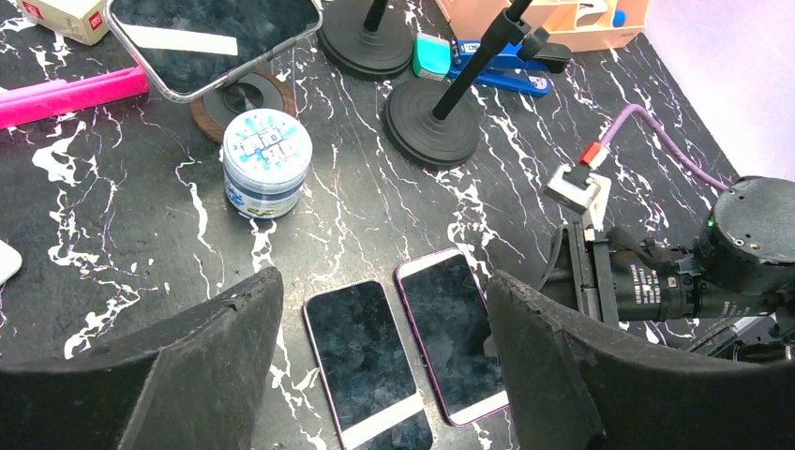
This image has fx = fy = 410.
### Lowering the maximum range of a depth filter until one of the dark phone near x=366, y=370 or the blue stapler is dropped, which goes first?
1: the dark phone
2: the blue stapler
2

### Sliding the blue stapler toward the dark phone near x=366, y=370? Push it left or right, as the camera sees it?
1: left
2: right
1

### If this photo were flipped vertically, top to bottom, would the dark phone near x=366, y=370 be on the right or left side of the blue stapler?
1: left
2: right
1

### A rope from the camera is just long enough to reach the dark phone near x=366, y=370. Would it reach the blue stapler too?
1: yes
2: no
2

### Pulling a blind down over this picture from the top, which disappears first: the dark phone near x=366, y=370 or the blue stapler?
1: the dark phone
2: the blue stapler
2

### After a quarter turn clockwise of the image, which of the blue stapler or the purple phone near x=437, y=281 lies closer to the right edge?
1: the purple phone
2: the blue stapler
2

